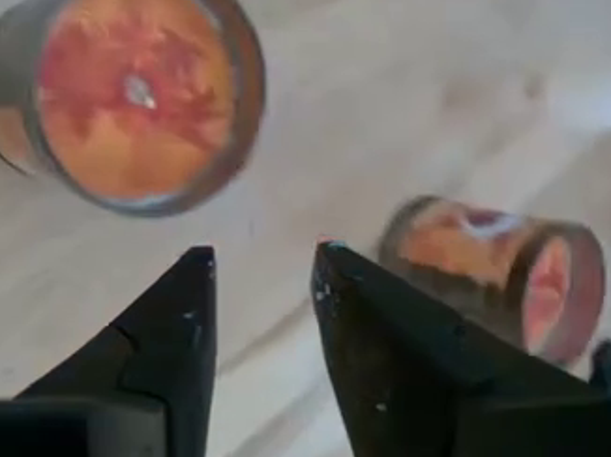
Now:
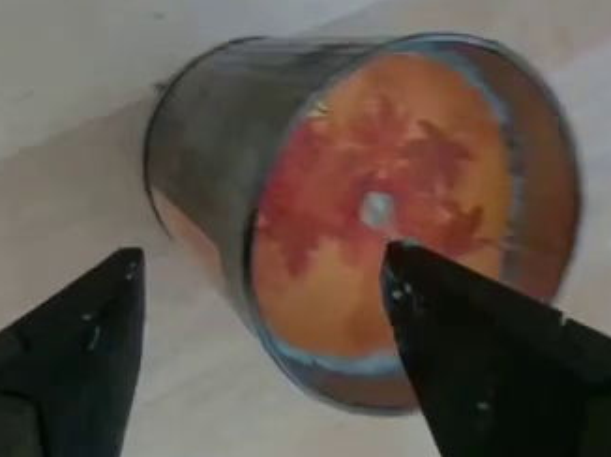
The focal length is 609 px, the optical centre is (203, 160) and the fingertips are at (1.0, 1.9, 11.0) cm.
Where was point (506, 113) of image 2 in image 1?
[219, 22]
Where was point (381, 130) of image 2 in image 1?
[133, 33]
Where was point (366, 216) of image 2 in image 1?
[130, 94]
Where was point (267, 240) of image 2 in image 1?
[54, 110]
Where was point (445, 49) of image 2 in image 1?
out of view
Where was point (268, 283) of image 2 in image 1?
[61, 141]
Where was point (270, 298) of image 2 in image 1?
[64, 153]
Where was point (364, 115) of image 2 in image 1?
[119, 22]
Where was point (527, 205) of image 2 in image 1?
[241, 87]
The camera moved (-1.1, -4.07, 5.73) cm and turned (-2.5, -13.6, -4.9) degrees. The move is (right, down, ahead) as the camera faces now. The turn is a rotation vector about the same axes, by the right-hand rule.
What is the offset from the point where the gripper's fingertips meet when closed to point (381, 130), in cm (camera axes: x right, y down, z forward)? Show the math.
In image 1: (133, 33)
Lens distortion: small
Without the rotation = (133, 33) rotated by (2.5, 13.6, 4.9) degrees = (291, 5)
Parallax in y = 5 − 130 = -125 px
Pixels from centre = 5 − 160 = -155 px
Depth = (focal length × move down − pixels from centre × move ahead) ÷ parallax = (609 × (-4.07) − (-155) × 5.73) ÷ (-125) = (-2478.63 − (-888.15)) ÷ (-125) = -1590.48 ÷ (-125) = 12.7 cm
Right of the camera = (x − centre x) × depth ÷ focal length = (381 − 203) × 12.7 ÷ 609 = 3.7 cm
Down from the camera = (y − centre y) × depth ÷ focal length = (130 − 160) × 12.7 ÷ 609 = -0.6 cm
From the fingertips = (right, down, depth) − fingertips = (3.7, -0.6, 12.7) − (1.0, 1.9, 11.0) = (2.7, -2.5, 1.7) cm
Would the fingertips close on that exact spot? no
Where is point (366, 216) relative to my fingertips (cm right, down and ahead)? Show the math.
In image 1: (130, 94)
Lens distortion: small
Without the rotation = (130, 94) rotated by (2.5, 13.6, 4.9) degrees = (282, 67)
Parallax in y = 67 − 216 = -149 px
Pixels from centre = 67 − 160 = -93 px
Depth = (focal length × move down − pixels from centre × move ahead) ÷ parallax = (609 × (-4.07) − (-93) × 5.73) ÷ (-149) = (-2478.63 − (-532.89)) ÷ (-149) = -1945.74 ÷ (-149) = 13.1 cm
Right of the camera = (x − centre x) × depth ÷ focal length = (366 − 203) × 13.1 ÷ 609 = 3.5 cm
Down from the camera = (y − centre y) × depth ÷ focal length = (216 − 160) × 13.1 ÷ 609 = 1.2 cm
From the fingertips = (right, down, depth) − fingertips = (3.5, 1.2, 13.1) − (1.0, 1.9, 11.0) = (2.5, -0.7, 2.1) cm
Would the fingertips close on that exact spot? no
